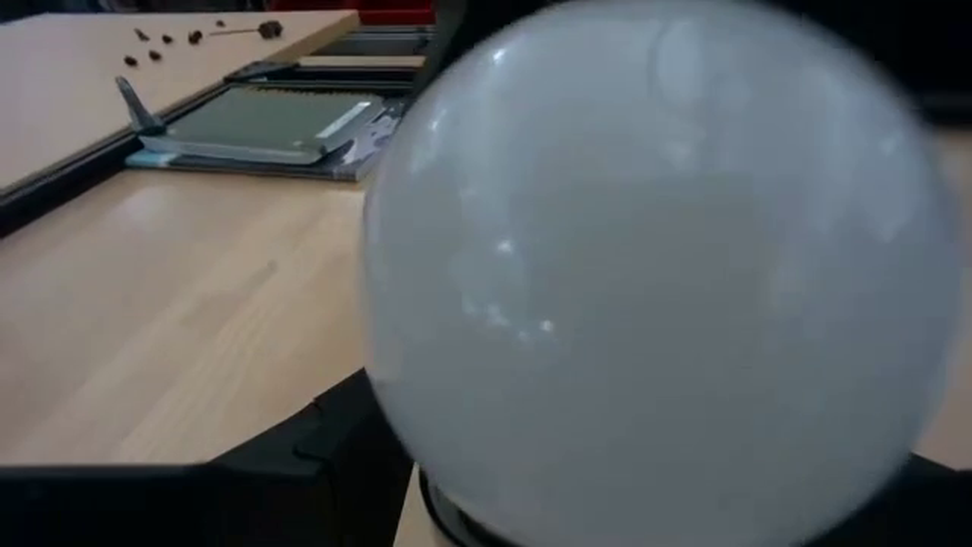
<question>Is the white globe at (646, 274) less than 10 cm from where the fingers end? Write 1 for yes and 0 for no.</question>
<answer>1</answer>
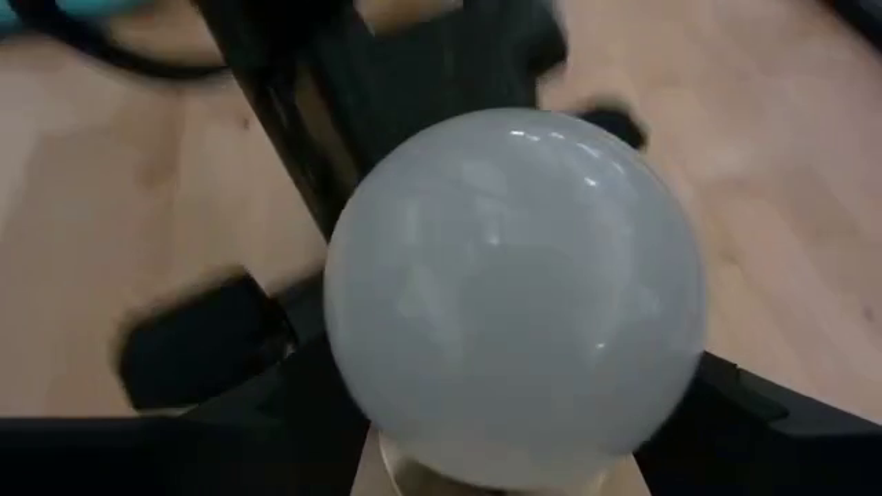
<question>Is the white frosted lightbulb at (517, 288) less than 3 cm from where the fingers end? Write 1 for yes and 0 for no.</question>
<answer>0</answer>
